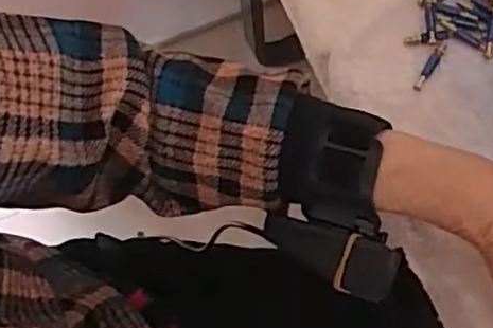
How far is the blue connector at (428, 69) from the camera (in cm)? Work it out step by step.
Endpoints: (444, 41), (416, 91)
Actual size ≈ 3.7 cm
Size in pixels = √((444 - 416)² + (91 - 41)²) = 57 px
Focal length ≈ 670 px
Depth = focal length · actual size / size in pixels = 670 · 3.7 / 57 = 43.5 cm
